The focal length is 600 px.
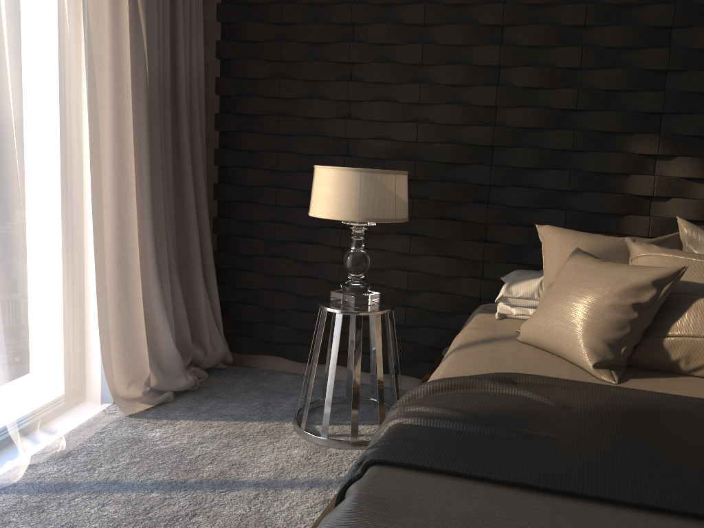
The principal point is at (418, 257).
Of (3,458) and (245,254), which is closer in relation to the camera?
(3,458)

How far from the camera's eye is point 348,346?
3433mm

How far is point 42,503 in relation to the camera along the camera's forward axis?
6.97 feet

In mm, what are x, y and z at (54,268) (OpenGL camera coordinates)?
(-1442, -42, -2396)

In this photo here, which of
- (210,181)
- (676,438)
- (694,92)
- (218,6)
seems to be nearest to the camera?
(676,438)

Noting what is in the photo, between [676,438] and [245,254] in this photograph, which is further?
[245,254]

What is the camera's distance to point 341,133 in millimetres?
3282

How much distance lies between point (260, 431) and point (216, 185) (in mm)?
1470

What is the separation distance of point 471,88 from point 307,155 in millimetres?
980

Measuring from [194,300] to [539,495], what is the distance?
2527mm

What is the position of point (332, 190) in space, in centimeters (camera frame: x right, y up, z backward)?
(-37, 29, -261)

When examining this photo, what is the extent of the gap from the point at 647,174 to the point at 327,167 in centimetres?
156

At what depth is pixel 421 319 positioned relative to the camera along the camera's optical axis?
331cm

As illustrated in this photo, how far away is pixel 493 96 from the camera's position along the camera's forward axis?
10.0ft

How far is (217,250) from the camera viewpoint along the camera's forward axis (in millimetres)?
3594

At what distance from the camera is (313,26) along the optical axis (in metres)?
3.24

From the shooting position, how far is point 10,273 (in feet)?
7.19

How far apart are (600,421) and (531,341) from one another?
2.27ft

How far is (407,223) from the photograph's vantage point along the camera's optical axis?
329 centimetres

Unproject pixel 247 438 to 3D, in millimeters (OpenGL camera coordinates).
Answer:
(-772, -814, -2721)

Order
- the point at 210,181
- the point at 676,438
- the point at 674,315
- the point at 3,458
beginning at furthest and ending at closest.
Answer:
the point at 210,181 > the point at 3,458 > the point at 674,315 > the point at 676,438

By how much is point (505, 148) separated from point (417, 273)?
81 cm

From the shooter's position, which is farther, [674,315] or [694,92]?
[694,92]
